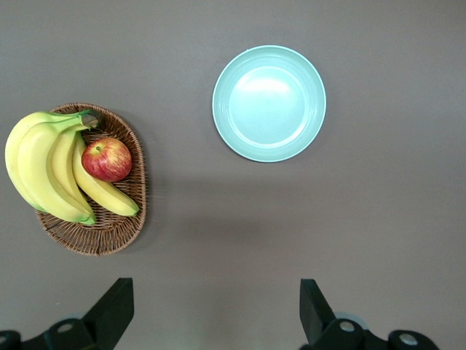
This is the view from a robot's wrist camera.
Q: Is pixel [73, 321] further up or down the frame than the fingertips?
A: down
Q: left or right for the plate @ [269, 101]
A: right
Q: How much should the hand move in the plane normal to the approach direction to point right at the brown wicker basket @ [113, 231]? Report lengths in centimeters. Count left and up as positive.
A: [22.5, -7.4]
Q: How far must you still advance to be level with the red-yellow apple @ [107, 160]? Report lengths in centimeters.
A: 29.8
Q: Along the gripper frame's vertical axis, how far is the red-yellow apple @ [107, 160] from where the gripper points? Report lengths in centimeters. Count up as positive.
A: 6.6
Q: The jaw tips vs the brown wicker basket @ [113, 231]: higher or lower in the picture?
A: lower
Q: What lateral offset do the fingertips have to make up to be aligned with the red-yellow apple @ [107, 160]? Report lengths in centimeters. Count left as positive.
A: 19.8
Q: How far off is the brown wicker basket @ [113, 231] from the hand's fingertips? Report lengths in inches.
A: 17.4
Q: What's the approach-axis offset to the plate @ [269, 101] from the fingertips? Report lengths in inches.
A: 14.0
